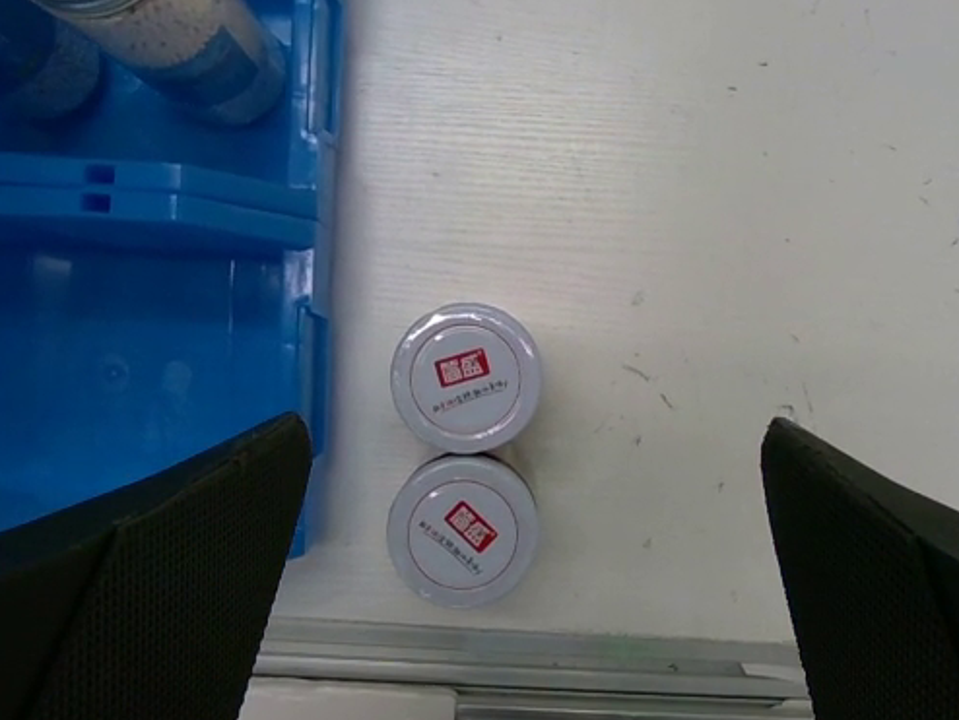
| width of the jar lid @ (462, 521) | 61 mm |
| the blue bin depth estimate | 385 mm |
| 3D dist the blue bin @ (84, 365) to the jar lid @ (462, 521) | 228 mm |
